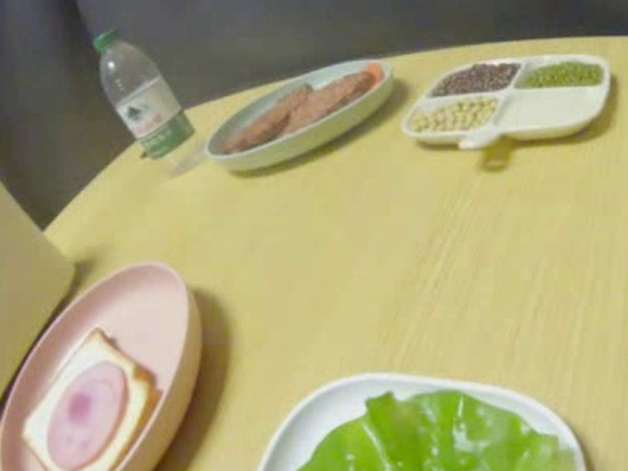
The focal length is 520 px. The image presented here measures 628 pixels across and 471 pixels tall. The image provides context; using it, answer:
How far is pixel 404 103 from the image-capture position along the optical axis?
0.53m

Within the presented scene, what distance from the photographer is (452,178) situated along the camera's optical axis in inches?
14.38

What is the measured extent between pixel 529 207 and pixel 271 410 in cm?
20.1

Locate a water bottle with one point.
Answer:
[144, 95]

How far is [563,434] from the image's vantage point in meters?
0.17

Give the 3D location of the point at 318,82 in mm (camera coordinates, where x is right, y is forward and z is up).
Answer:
(-12, 640, 216)

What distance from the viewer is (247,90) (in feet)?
3.07

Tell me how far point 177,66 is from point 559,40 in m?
0.69

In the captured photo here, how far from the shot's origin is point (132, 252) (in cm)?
52.9

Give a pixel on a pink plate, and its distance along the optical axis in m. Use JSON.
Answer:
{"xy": [161, 314], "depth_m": 0.371}

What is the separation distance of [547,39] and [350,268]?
45.9 cm

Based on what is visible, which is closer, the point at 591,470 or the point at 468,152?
the point at 591,470

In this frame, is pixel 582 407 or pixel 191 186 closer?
pixel 582 407

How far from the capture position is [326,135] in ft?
1.58

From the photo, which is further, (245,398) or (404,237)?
(404,237)

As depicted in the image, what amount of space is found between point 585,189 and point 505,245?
71 millimetres

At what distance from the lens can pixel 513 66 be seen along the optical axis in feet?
1.49

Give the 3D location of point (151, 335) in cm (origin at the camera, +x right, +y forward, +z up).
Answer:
(-12.1, 36.0, -7.0)

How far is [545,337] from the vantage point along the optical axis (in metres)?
0.22
